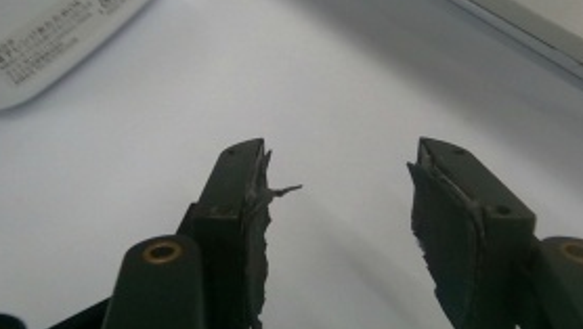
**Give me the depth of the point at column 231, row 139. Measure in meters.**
0.165 m

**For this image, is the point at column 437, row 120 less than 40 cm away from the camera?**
yes

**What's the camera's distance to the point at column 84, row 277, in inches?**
5.8 in

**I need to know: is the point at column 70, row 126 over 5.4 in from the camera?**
yes

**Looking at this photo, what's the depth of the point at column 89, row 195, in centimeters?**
15.9 cm

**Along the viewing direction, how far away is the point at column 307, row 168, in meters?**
0.158 m

